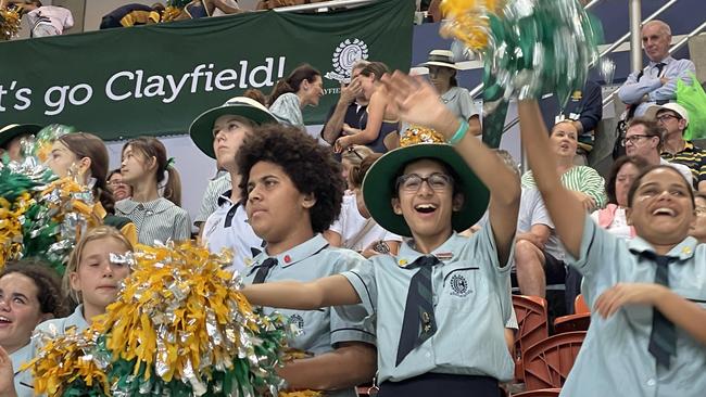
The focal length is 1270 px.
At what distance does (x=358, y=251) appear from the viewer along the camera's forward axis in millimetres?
7008

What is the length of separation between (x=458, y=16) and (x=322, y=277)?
1094 millimetres

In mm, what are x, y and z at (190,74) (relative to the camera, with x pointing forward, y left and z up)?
(10609, 1355, 1038)

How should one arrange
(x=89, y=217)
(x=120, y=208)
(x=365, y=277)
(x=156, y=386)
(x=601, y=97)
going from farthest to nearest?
(x=601, y=97)
(x=120, y=208)
(x=89, y=217)
(x=365, y=277)
(x=156, y=386)

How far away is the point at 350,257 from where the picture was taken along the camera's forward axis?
14.1 ft

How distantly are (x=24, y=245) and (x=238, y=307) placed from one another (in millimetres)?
1726

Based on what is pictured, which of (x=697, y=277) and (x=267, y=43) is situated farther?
(x=267, y=43)

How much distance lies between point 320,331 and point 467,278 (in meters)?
0.51

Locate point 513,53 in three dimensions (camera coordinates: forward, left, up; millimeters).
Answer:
(3436, -433, 392)

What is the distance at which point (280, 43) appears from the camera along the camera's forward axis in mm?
10398

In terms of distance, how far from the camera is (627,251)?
12.2 ft

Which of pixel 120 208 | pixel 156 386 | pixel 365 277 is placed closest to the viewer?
pixel 156 386

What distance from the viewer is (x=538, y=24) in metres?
3.40

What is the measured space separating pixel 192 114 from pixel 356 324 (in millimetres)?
6481

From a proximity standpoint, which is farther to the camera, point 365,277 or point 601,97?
point 601,97

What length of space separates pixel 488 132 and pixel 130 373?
125 cm

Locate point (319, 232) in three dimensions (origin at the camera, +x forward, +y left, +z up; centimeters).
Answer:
(451, 12, -12)

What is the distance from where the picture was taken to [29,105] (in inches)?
438

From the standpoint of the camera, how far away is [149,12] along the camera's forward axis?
12.4 m

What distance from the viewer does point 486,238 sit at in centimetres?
407

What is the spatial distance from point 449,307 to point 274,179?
2.57ft

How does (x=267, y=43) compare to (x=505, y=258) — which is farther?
(x=267, y=43)

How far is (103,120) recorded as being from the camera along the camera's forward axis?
10.8 m
